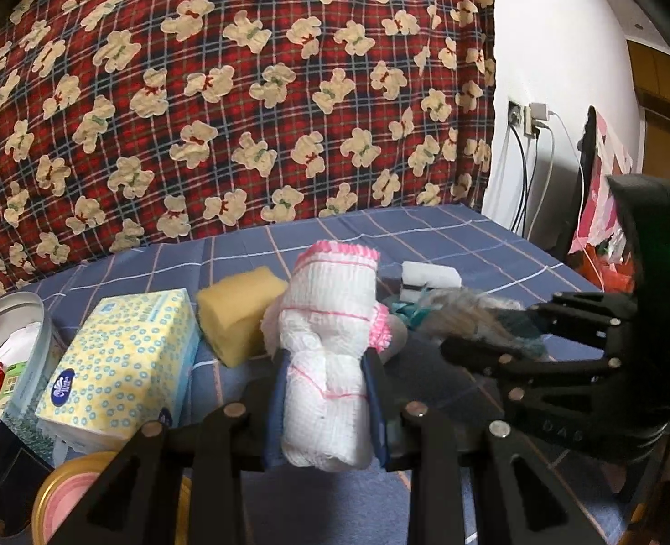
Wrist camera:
the spot at 448,248 camera depth (mm): 396
the spot at 163,170 depth value (mm): 342
depth at the spot at 435,81 (mm): 445
lens-to-spot at 349,141 distance (mm): 451
relative depth the spot at 224,354 wrt the spot at 242,441 (mm): 121
the spot at 446,396 distance from viewpoint (mm): 176
the spot at 435,81 / the spot at 349,141 distance (mm): 242
